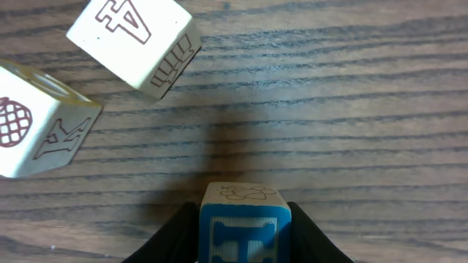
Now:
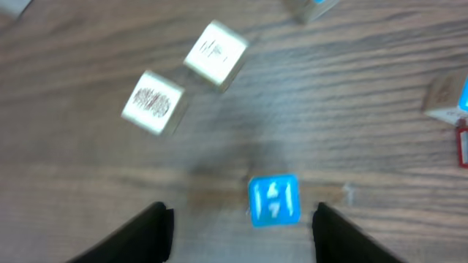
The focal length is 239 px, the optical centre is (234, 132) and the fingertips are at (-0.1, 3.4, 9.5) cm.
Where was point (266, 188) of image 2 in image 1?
out of view
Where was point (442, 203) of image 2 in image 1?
out of view
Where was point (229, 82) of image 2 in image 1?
[169, 78]
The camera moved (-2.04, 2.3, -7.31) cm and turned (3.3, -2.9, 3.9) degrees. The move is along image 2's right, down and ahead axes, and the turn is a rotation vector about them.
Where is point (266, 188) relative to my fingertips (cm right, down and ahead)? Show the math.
In image 1: out of view, so can't triangulate
Depth by eye ~ 14.7 cm
Right of the camera = (x - centre x) * depth / focal length = (266 - 234) * 14.7 / 239 = 2.0 cm
Down from the camera = (y - centre y) * depth / focal length = (188 - 132) * 14.7 / 239 = 3.4 cm
From the fingertips = (right, down, depth) - fingertips = (2.0, 3.4, 14.7) - (-0.1, 3.4, 9.5) = (2.1, 0.0, 5.2) cm
Between the fingers? no
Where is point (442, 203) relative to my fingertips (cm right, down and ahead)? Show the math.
In image 1: out of view, so can't triangulate
Depth by eye ~ 17.3 cm
Right of the camera ~ 15.3 cm
Down from the camera ~ 5.2 cm
From the fingertips = (right, down, depth) - fingertips = (15.3, 5.2, 17.3) - (-0.1, 3.4, 9.5) = (15.4, 1.8, 7.8) cm
Between the fingers? no
